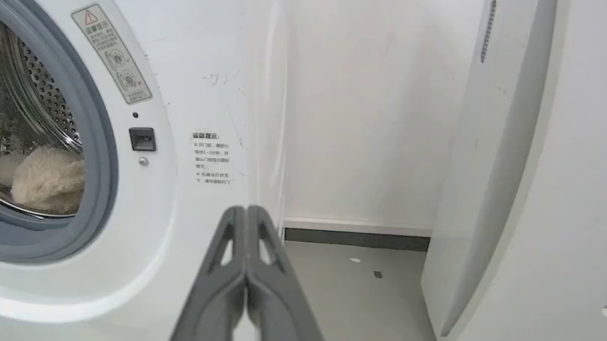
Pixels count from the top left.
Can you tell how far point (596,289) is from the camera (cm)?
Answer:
Looks like 53.8 cm.
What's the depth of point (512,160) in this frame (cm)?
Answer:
I'd estimate 50.8 cm.
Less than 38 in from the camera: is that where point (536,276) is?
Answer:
Yes.
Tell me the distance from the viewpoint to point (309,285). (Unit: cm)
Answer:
Point (309,285) sits about 83.7 cm away.
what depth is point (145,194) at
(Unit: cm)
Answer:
About 34.3 cm from the camera.
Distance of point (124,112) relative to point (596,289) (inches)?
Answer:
Around 24.7 in, point to point.
